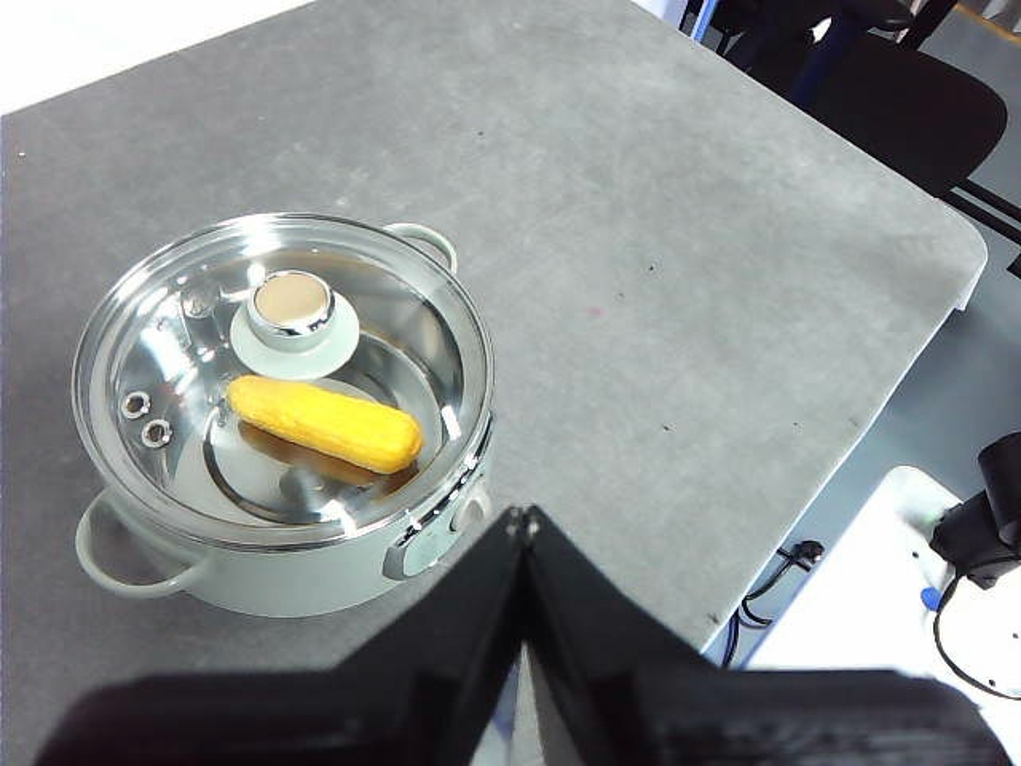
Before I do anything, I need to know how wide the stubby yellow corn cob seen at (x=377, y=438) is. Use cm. 3.9 cm
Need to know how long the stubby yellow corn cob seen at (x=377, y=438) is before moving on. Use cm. 13.6 cm
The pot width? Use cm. 23.0 cm
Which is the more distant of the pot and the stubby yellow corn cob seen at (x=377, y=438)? the stubby yellow corn cob
